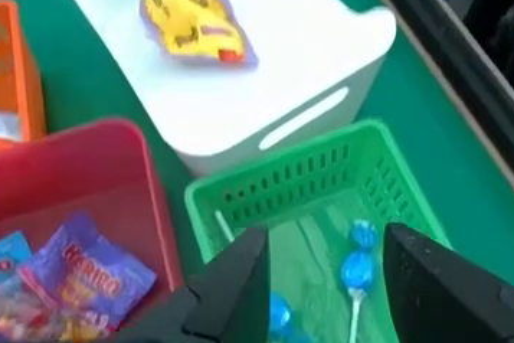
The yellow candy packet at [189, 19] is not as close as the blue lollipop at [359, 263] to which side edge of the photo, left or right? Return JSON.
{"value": "right"}
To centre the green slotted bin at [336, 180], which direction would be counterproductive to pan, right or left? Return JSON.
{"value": "left"}
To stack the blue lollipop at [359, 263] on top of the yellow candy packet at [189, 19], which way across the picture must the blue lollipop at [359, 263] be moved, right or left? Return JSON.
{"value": "left"}
